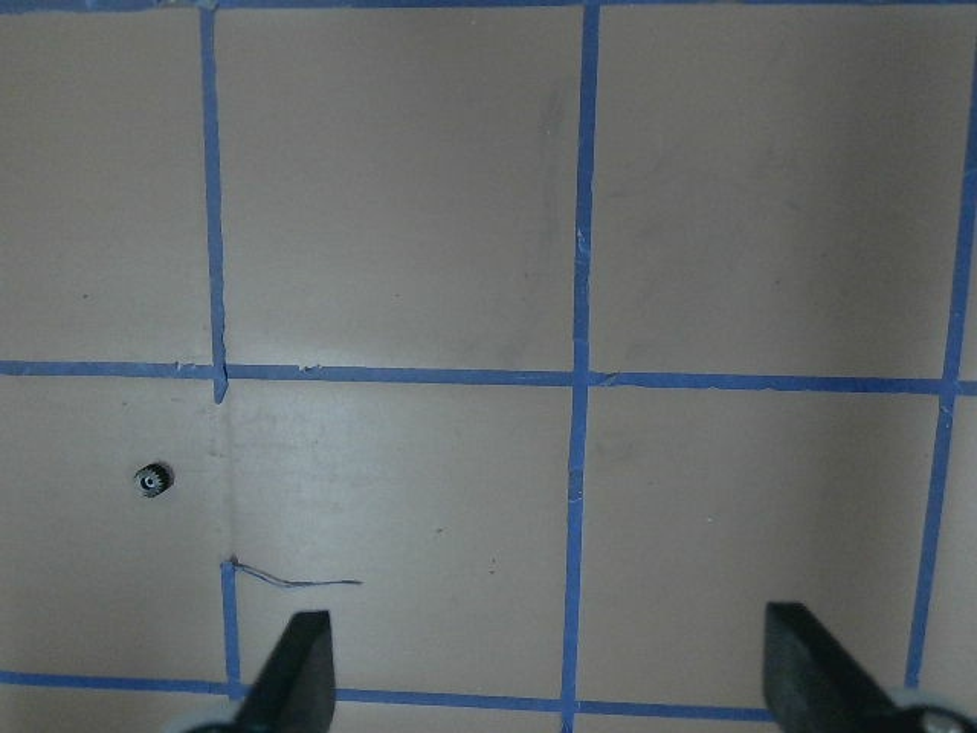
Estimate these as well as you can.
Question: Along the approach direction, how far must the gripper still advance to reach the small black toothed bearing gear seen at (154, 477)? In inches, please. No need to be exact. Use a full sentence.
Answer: The remaining forward travel before the fingers are even with the small black toothed bearing gear seen at (154, 477) is 13 in.

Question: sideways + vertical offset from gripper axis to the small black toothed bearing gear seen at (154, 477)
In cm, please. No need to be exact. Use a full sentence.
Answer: The in-plane displacement from the gripper axis to the small black toothed bearing gear seen at (154, 477) amounts to 25 cm left and 6 cm down.

